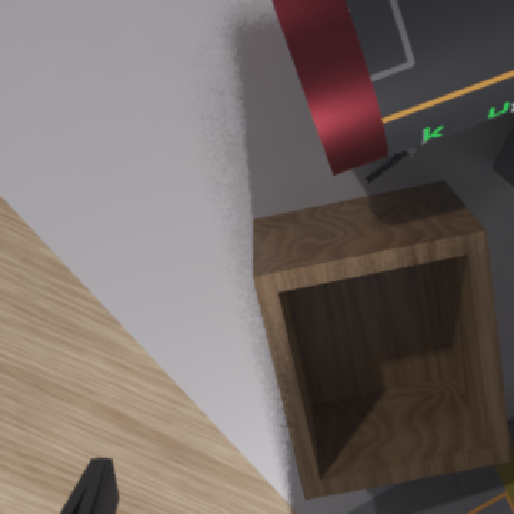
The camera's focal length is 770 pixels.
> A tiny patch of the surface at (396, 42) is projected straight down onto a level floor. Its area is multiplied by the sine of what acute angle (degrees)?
88 deg
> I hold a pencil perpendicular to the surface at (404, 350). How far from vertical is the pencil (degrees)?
0 deg
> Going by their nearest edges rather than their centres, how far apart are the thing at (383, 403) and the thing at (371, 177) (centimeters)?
0.4 cm
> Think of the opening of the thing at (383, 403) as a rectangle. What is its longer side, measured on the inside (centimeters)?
6.3 cm
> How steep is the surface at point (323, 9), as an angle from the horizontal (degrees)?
20 deg
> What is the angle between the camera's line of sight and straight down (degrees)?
21 deg
